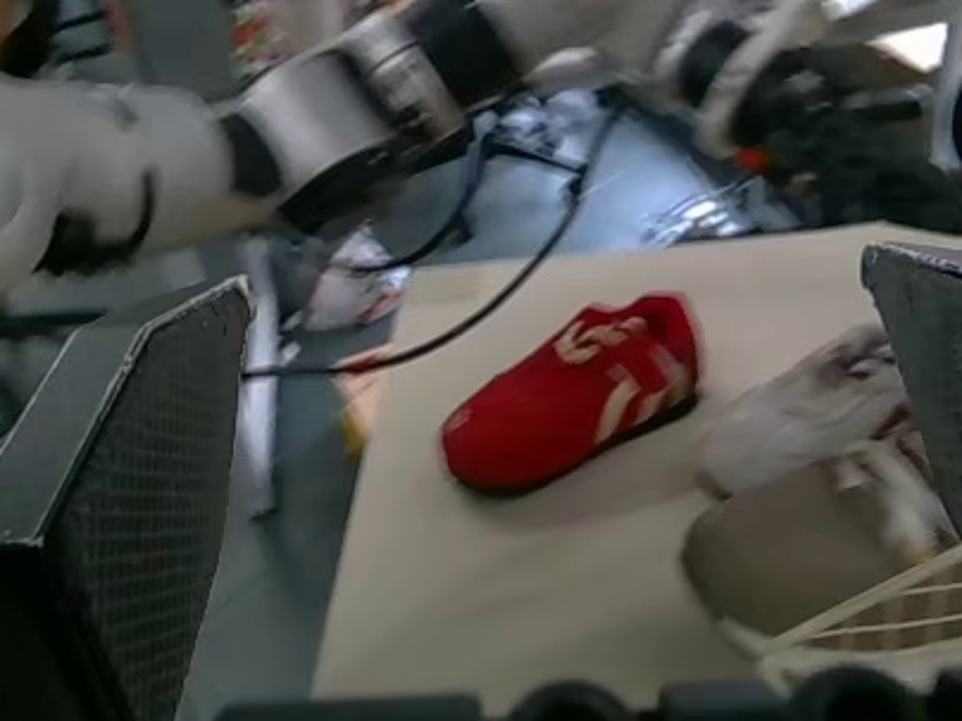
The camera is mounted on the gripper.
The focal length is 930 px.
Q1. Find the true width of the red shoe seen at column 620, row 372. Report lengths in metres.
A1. 0.068 m.

